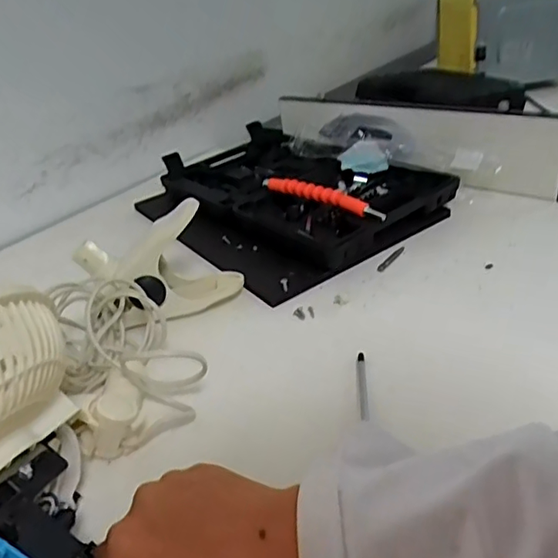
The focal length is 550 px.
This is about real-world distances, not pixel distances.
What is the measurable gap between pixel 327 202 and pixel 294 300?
0.13 meters

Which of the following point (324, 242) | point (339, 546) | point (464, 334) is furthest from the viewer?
point (324, 242)

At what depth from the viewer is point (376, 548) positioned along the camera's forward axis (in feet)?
0.80

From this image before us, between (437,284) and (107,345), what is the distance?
0.30m

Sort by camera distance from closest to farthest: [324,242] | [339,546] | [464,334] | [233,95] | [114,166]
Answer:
[339,546] < [464,334] < [324,242] < [114,166] < [233,95]

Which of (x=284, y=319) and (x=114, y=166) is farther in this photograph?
(x=114, y=166)

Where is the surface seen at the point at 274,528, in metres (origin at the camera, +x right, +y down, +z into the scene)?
(-0.002, 0.115, 0.254)

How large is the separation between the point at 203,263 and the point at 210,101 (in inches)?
17.73

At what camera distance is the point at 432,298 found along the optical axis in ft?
1.61

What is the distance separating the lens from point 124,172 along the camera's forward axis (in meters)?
0.84

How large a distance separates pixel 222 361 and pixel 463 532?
25.1 cm

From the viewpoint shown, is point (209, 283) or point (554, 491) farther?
point (209, 283)

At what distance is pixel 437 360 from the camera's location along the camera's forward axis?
482mm

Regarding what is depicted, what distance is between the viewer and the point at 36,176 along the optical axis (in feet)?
2.35

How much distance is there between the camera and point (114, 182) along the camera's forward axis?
82.5cm

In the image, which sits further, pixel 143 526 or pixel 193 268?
pixel 193 268

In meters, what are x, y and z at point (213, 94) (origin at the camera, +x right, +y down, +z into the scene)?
(-0.115, -0.322, 0.956)

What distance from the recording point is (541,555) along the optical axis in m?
0.24

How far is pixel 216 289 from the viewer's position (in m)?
0.52

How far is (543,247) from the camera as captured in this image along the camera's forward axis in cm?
56.3

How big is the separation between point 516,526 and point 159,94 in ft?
2.54

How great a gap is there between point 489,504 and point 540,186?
47.2 centimetres

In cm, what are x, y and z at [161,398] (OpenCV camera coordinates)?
(-9.1, 9.3, 42.4)
